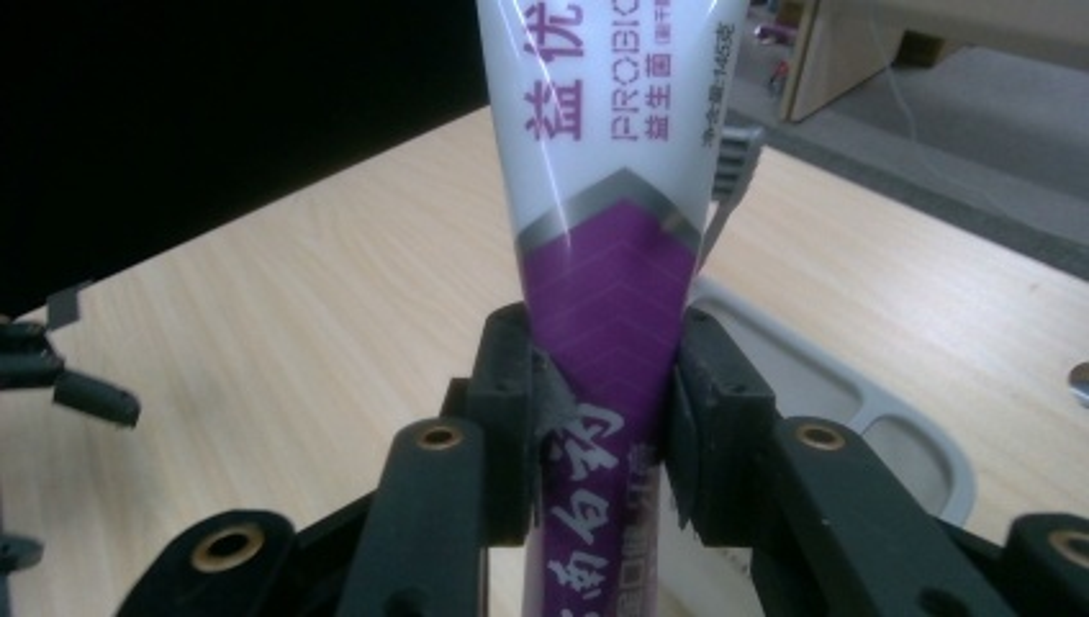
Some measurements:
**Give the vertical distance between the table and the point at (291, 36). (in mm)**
73 millimeters.

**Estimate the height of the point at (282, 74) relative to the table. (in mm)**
42 millimeters.

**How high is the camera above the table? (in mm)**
285 millimeters.

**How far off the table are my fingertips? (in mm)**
197 millimeters.

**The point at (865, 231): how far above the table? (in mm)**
0 millimeters.

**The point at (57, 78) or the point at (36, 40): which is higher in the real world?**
The point at (36, 40).

